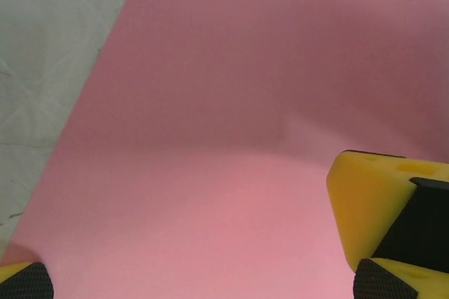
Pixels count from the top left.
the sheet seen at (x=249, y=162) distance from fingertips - 51 mm
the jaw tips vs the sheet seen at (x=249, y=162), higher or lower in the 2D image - lower
